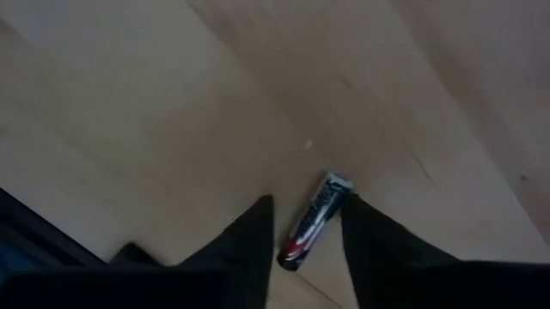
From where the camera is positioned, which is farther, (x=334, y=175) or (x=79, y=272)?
(x=334, y=175)

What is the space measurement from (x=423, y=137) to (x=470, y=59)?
25 mm

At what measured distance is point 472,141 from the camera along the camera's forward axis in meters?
0.088

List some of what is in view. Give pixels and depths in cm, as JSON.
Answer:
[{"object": "dark battery", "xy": [314, 221], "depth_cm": 9.6}]

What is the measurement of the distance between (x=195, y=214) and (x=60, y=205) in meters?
0.045

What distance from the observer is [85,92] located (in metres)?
0.082

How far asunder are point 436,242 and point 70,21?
0.449ft

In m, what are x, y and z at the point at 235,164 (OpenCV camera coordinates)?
(-0.013, 0.003, 0.090)

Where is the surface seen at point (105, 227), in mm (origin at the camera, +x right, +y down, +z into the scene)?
(-59, 25, 96)

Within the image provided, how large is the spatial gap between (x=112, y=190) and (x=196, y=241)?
0.107 ft

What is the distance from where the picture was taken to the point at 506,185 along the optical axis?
94 mm

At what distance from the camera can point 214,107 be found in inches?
3.29

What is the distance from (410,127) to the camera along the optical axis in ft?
0.282

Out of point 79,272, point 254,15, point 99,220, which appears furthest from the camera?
point 99,220

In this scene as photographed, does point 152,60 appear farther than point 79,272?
Yes

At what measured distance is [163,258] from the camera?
10.2 centimetres

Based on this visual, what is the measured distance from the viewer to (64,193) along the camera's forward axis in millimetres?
91

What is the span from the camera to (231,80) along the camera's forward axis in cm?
8.0
